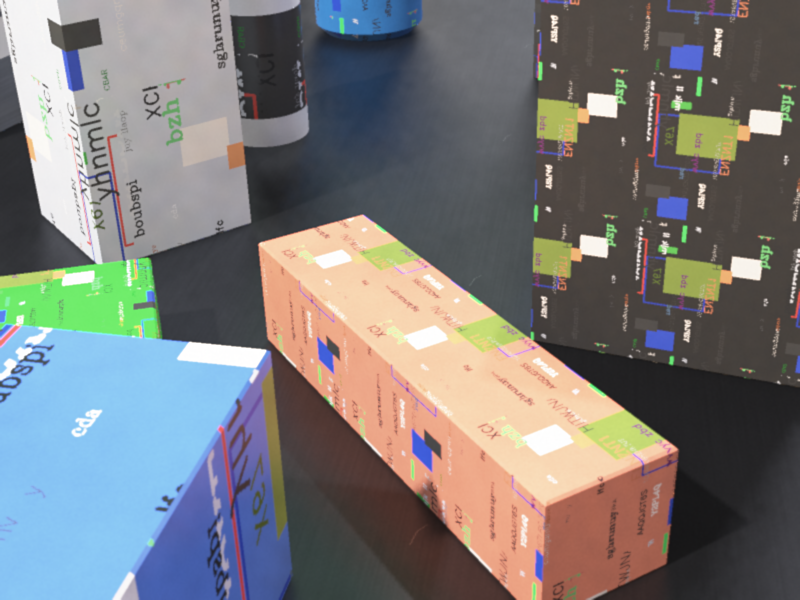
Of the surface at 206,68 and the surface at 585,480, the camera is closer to the surface at 585,480.
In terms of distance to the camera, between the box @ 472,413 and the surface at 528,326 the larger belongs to the surface at 528,326.
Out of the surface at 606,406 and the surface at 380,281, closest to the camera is the surface at 606,406.
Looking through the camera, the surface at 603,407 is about 322 mm away.
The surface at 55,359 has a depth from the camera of 287 mm.
